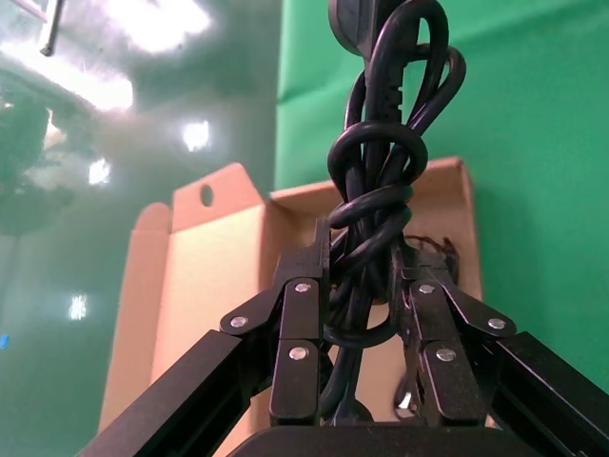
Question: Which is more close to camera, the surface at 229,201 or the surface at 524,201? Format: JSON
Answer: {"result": "surface at 524,201"}

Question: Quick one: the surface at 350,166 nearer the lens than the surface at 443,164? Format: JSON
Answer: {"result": true}

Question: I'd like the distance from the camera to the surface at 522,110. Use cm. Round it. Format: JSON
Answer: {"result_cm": 34}

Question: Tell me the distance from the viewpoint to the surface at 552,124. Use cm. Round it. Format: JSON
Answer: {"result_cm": 32}

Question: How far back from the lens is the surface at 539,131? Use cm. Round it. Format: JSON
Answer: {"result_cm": 32}

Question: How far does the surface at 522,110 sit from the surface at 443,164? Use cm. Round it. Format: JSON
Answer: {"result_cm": 10}

